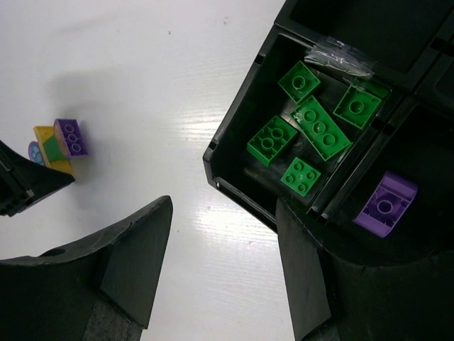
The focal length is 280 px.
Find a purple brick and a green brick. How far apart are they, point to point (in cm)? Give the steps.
Purple brick: at (385, 207), depth ~ 26.1 cm
Green brick: at (328, 140), depth ~ 28.6 cm
Difference across the image ~ 8.0 cm
Depth difference = 28.6 - 26.1 = 2.5 cm
Total distance = sqrt(difference across the image**2 + depth difference**2) = sqrt(8.0**2 + 2.5**2) = 8.4 cm
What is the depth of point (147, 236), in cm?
10.8
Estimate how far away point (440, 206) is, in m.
0.26
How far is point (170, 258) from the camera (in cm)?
39.9
